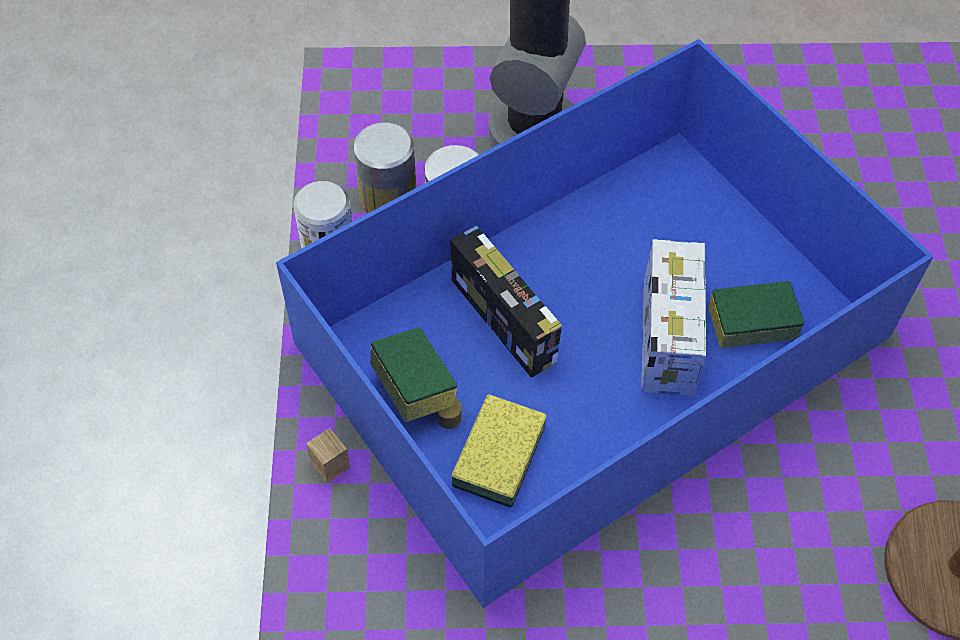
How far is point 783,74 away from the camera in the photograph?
1753 millimetres

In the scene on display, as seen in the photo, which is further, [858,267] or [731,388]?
[858,267]

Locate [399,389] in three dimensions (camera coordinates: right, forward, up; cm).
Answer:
(-8.9, 139.0, -7.7)

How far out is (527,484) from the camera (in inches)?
55.46

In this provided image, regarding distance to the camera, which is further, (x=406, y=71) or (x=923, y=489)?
(x=406, y=71)

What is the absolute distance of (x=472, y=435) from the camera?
1.409 m

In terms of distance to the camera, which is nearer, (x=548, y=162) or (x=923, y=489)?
(x=923, y=489)

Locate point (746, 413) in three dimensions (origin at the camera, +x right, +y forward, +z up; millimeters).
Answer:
(295, 1390, -104)

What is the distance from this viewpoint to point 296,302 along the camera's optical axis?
137.9 centimetres

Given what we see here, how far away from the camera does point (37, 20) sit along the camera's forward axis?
2779mm

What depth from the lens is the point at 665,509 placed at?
4.583 feet

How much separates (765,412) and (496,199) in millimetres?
410

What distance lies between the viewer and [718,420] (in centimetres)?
134.5

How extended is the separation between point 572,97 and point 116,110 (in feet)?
4.207

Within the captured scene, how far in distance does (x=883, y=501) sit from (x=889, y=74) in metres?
0.660

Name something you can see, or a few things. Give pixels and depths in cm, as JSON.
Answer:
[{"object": "can", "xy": [384, 164], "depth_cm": 151.9}, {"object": "sponge", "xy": [755, 314], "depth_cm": 149.0}]

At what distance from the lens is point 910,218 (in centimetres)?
161.8

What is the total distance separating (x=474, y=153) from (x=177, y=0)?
1.540 meters
